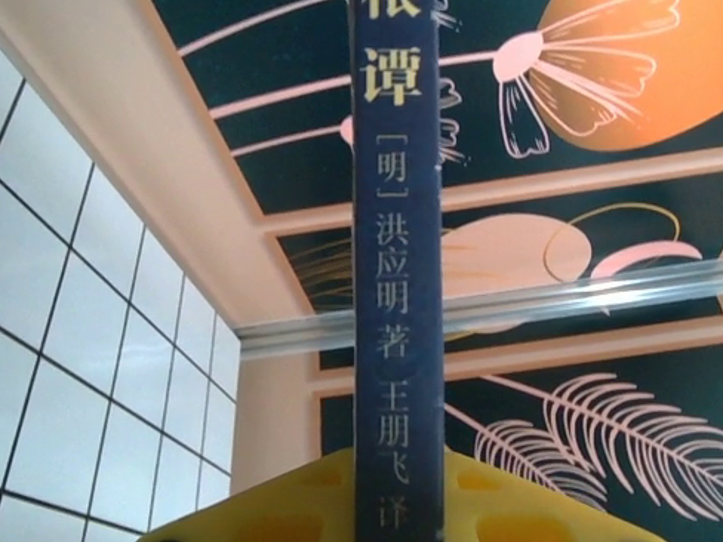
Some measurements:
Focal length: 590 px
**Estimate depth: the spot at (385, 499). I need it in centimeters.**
5.9 centimeters

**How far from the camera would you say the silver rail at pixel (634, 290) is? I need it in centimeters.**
86.2 centimeters

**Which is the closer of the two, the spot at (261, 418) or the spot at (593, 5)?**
the spot at (593, 5)

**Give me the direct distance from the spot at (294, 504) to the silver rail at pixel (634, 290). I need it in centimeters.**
89.4 centimeters

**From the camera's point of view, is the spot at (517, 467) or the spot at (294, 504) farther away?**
the spot at (517, 467)

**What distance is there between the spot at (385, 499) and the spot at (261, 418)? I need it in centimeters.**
85.6 centimeters

